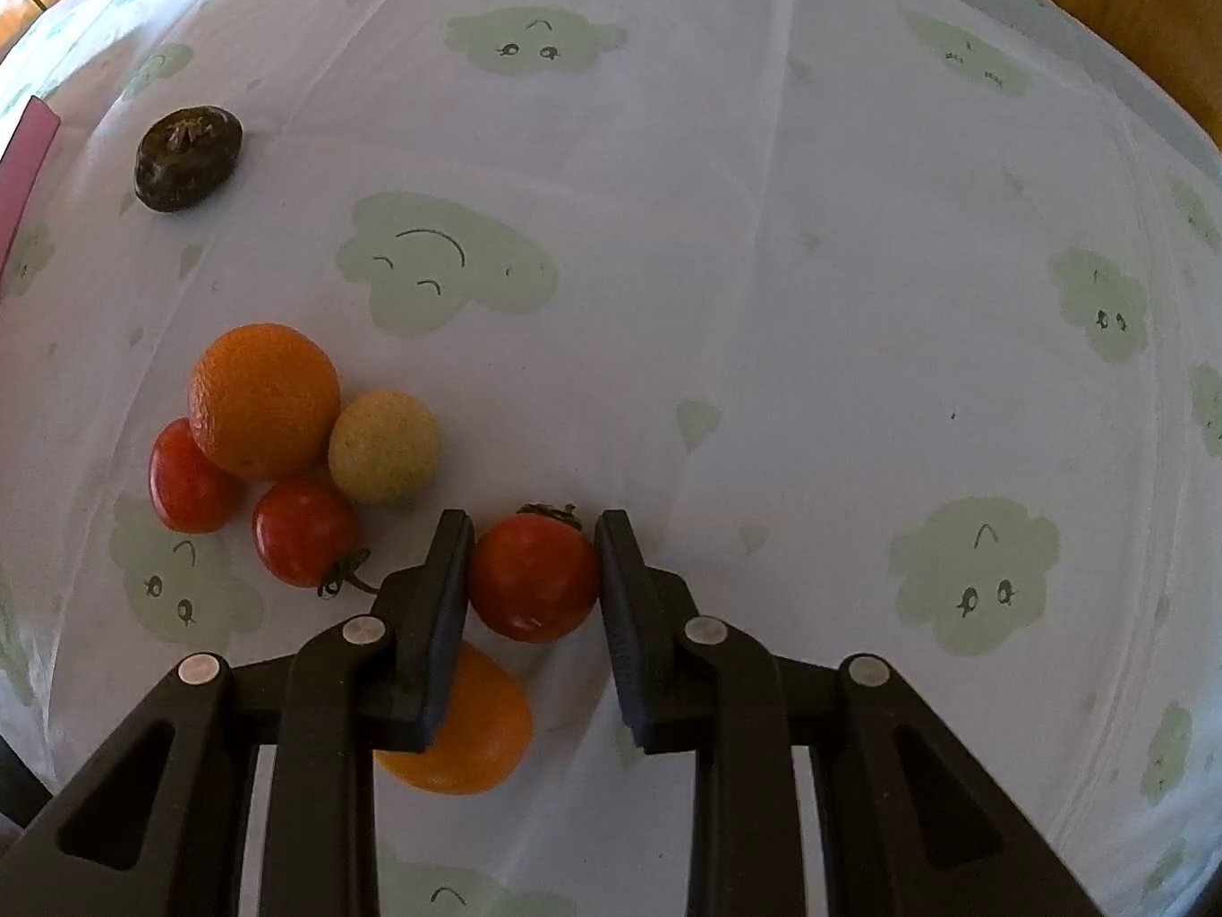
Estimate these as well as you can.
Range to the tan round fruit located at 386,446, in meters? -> Approximately 0.116 meters.
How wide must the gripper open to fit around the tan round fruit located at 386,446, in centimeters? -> Approximately 2.6 centimeters.
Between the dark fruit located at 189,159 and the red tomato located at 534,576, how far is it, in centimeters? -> Approximately 17.6 centimeters.
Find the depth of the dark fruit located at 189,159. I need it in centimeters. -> Approximately 15.6 centimeters.
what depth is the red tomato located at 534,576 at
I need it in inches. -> Approximately 3.9 inches.
